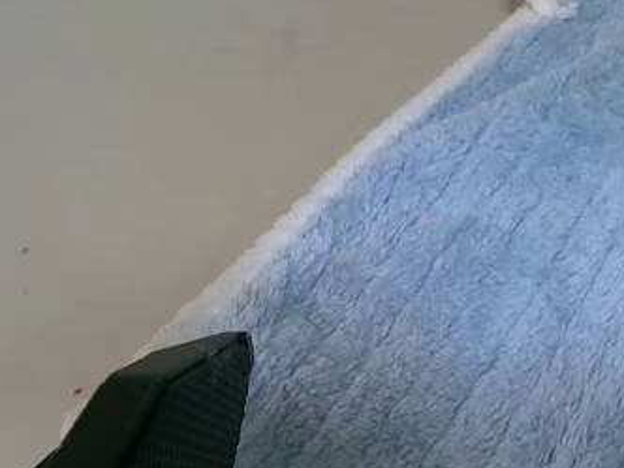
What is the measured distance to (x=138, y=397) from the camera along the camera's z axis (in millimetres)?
77

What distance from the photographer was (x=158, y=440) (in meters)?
0.07

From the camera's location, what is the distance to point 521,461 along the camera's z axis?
0.12 m

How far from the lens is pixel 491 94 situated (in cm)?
20.0

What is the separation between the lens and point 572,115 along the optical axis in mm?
191

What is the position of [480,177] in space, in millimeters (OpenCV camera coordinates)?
(41, -14, 177)

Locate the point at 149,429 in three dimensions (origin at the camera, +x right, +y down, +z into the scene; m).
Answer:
(-0.015, 0.019, 0.072)

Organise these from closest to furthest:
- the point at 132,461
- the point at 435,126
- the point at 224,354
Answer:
the point at 132,461 → the point at 224,354 → the point at 435,126

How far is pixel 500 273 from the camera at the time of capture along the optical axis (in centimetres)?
15.7

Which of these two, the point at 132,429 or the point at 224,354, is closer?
the point at 132,429

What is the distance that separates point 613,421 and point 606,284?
0.04 m

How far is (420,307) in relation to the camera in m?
0.15

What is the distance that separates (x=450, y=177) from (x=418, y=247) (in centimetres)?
2.4

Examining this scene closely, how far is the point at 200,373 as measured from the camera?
0.09 metres

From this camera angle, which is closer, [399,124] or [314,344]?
[314,344]

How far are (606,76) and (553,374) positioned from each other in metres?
0.10

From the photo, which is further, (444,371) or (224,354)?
(444,371)

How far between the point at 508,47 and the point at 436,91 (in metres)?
0.03

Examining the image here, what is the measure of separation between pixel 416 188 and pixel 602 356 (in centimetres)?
6.0

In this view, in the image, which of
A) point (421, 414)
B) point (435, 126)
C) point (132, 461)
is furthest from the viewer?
point (435, 126)

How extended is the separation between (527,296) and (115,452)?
0.343ft

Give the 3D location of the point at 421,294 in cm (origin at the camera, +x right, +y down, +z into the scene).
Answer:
(2.3, 1.3, 15.3)

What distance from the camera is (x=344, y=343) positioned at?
0.479ft
